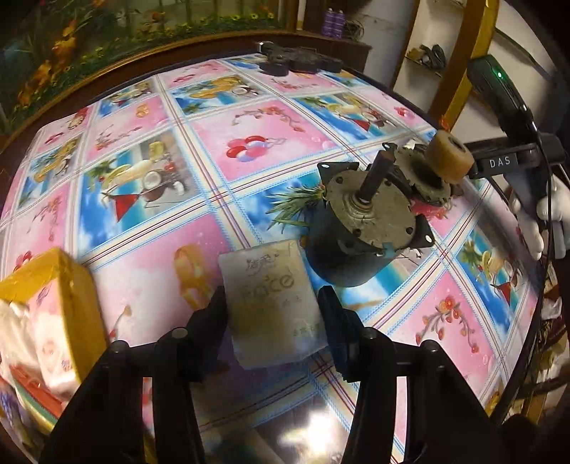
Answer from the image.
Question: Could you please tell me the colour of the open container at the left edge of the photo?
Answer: Yellow

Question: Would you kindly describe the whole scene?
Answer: A gripper with two dark fingers is positioned around a small pale packet on a table with a colourful, tiled fruit pattern. Dark mechanical parts stand nearby, and another robotic arm is at the right. A container holding assorted items is at the left edge, with cables and other clutter in the background.

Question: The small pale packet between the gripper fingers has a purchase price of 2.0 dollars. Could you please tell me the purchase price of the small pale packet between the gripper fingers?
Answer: The packet's purchase price is 2.0 dollars.

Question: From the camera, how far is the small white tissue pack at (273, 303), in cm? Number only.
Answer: 9.7

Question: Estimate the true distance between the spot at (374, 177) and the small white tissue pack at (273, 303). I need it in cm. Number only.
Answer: 7.3

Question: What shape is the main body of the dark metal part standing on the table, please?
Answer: Roughly cylindrical

